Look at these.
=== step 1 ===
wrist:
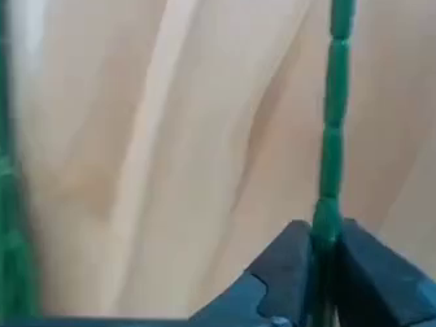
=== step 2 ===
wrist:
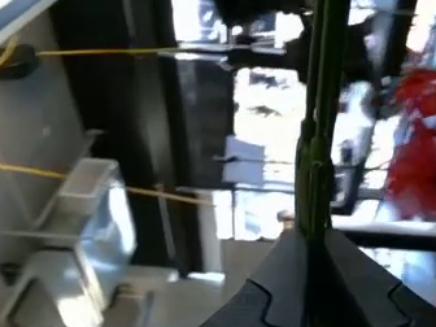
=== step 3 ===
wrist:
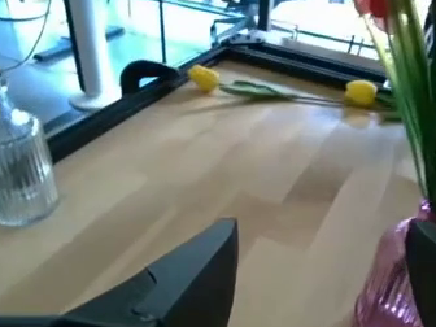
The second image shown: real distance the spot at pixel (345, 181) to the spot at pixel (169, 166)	1.86 m
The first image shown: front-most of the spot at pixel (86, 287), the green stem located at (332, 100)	the green stem located at (332, 100)
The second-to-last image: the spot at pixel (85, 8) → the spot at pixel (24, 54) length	0.62 m
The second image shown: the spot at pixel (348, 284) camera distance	0.07 m
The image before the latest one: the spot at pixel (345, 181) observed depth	2.52 m
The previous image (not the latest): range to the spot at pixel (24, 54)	2.96 m
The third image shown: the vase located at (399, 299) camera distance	0.26 m
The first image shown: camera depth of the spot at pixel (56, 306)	0.18 m
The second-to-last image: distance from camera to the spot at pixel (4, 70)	2.82 m
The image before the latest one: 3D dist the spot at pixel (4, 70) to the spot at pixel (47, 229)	1.23 m
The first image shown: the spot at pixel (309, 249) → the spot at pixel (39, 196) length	0.12 m
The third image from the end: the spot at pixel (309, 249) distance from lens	0.09 m
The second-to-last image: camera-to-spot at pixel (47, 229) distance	3.40 m
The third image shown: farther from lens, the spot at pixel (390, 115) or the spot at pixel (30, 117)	the spot at pixel (390, 115)
